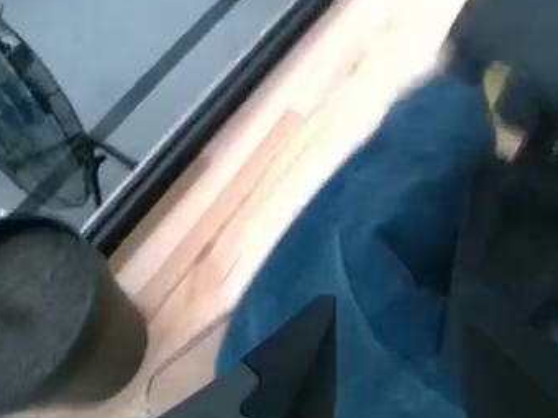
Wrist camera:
the dark pot at pixel 99,366 distance along gripper axis (centimetres): 17.2
tool-frame planar end effector move to the dark pot at pixel 99,366 (centimetres; positive means right and down): -16.0, +12.9
